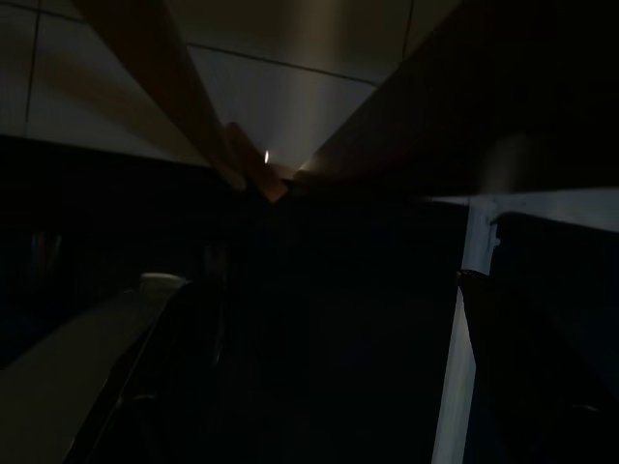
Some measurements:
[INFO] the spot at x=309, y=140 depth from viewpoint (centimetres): 66.2
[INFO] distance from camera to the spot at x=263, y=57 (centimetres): 65.4
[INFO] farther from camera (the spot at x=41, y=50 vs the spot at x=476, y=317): spot at x=41, y=50
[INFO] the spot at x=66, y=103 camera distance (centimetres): 61.5
